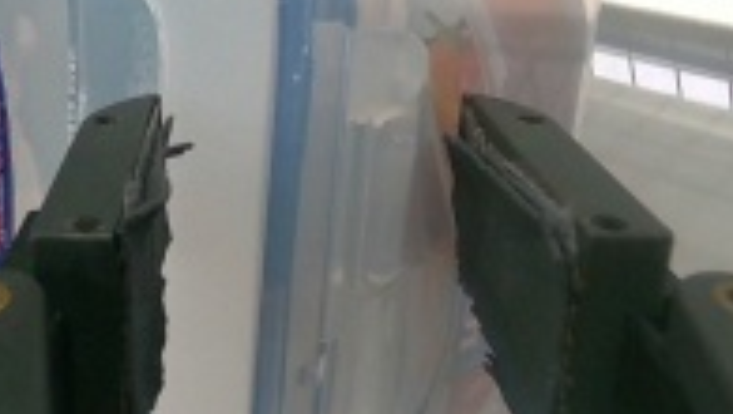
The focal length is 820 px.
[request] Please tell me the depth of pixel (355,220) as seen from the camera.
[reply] ~94 millimetres
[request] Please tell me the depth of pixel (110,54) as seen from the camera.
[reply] ~137 millimetres
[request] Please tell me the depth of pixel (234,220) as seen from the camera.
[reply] ~100 millimetres
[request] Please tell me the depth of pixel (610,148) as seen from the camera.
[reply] ~433 millimetres
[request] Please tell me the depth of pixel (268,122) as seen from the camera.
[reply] ~91 millimetres
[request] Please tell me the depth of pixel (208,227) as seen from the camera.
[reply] ~107 millimetres
